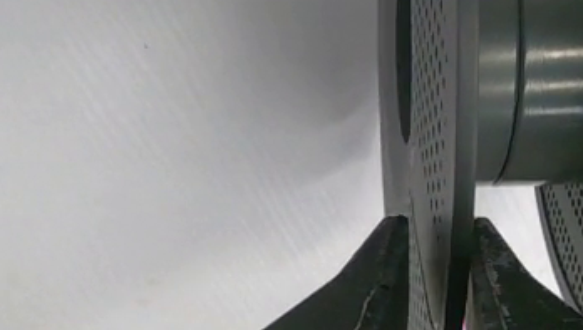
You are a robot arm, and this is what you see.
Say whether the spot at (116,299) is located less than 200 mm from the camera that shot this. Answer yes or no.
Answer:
No.
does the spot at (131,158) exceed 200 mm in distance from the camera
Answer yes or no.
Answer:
Yes.
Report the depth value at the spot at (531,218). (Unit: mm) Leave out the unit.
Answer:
335
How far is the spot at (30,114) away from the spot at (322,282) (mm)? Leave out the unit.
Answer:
146
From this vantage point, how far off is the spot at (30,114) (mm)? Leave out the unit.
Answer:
334
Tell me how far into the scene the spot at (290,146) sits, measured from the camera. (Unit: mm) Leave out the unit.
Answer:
331
